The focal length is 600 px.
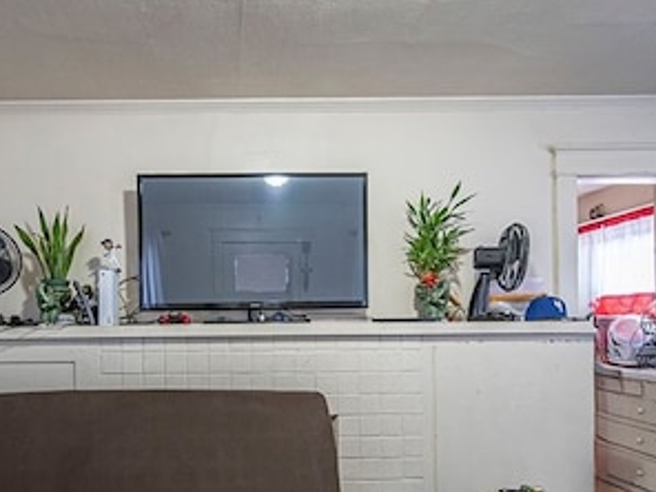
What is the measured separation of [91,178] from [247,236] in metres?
0.89

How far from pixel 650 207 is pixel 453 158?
240cm

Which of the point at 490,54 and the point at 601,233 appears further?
the point at 601,233

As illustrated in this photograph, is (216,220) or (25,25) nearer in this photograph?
(25,25)

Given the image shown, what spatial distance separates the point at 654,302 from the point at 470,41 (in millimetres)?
3090

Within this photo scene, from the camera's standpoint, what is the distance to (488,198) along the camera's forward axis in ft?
11.0

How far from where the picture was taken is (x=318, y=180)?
3066 millimetres

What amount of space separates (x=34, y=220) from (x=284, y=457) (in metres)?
1.84

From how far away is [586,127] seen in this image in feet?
11.4

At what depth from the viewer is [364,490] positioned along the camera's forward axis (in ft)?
8.76

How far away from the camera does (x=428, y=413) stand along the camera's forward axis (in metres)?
2.79

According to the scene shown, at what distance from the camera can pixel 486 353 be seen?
9.48 ft

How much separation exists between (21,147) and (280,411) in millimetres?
1983

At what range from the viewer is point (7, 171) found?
3007 millimetres

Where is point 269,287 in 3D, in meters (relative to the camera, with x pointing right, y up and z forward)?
(-0.31, -0.22, 2.95)

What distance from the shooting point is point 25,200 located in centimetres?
300

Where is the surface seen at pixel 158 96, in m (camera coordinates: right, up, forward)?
(-0.89, 0.75, 3.10)

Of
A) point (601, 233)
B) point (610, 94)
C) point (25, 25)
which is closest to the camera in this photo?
point (25, 25)

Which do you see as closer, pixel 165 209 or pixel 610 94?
pixel 165 209

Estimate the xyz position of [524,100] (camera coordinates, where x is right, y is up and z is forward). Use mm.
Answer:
(986, 726, 3431)

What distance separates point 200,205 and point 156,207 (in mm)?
220

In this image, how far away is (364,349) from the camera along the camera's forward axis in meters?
2.79

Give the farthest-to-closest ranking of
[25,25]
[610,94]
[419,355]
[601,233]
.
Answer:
[601,233] > [610,94] > [419,355] > [25,25]
